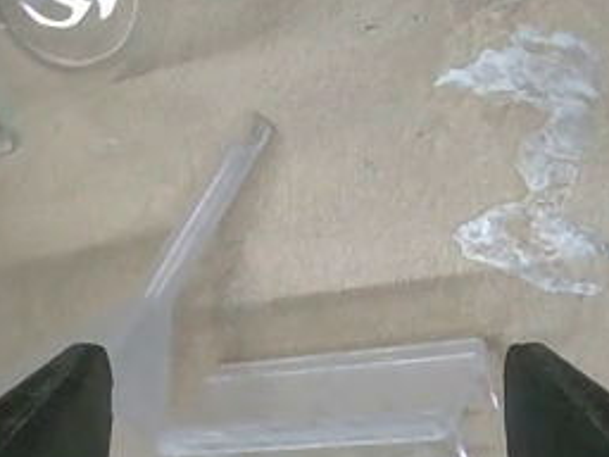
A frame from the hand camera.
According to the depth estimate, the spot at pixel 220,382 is 267 millimetres from the camera.
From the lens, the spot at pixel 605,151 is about 214 millimetres away.
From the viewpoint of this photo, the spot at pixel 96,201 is 269 millimetres away.
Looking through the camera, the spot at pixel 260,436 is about 237 millimetres away.
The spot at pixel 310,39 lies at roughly 230 millimetres from the camera.
